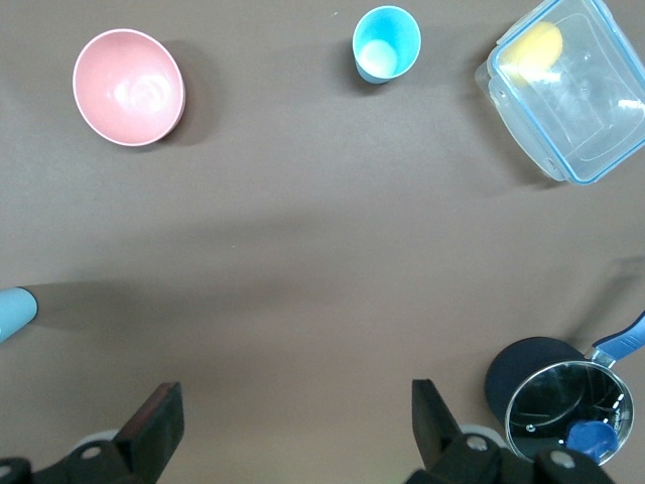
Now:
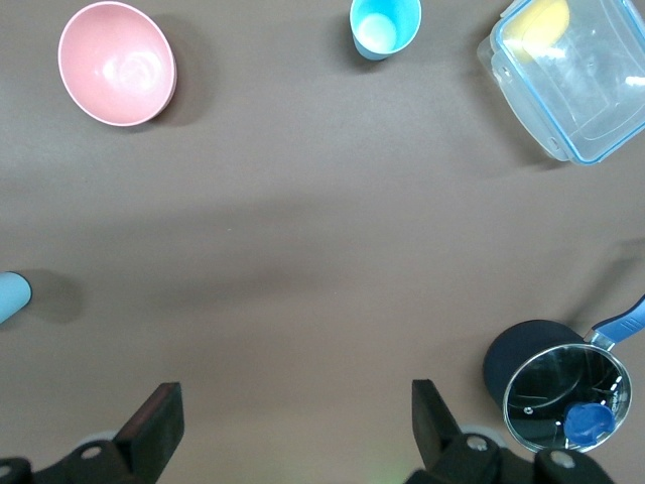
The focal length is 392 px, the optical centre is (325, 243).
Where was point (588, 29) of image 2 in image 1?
[580, 56]
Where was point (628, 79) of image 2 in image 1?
[620, 102]
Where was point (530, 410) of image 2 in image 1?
[532, 428]
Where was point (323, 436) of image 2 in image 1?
[324, 453]
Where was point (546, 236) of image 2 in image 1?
[545, 253]
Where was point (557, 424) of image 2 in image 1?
[560, 442]
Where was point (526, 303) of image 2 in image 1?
[527, 319]
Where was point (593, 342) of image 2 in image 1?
[593, 359]
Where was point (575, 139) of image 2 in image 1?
[571, 160]
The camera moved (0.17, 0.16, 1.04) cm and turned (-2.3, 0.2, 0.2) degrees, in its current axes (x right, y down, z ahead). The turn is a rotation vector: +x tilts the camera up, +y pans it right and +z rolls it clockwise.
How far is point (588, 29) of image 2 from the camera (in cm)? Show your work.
Match in image 1: (580, 56)
Lens distortion: small
With the camera's turn undone = (580, 56) rotated by (2.3, -0.2, -0.2) degrees = (583, 36)
Disparity in y = 36 - 29 = 7 px, too small to triangulate
Depth ≈ 43.8 cm
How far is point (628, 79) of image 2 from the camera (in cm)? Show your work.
Match in image 1: (620, 102)
Lens distortion: small
With the camera's turn undone = (620, 102) rotated by (2.3, -0.2, -0.2) degrees = (622, 83)
Disparity in x = 622 - 628 = -6 px, too small to triangulate
Depth ≈ 45.0 cm
